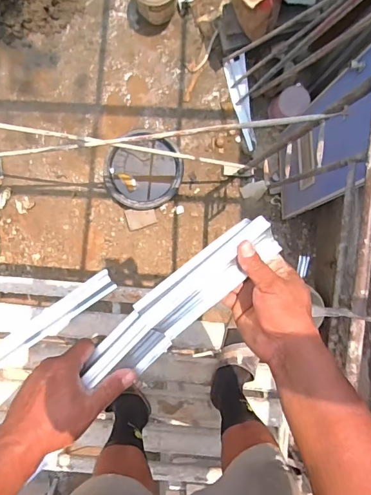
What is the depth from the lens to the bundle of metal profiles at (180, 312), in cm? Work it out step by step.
Edges: (84, 386), (271, 224)
Real size across the view: about 26.6 cm
Apparent size = sqrt((271 - 84)^2 + (386 - 224)^2) = 247 px
Focal length: about 400 px
Distance from the camera = focal length * real size / apparent size = 400 * 26.6 / 247 = 43.1 cm
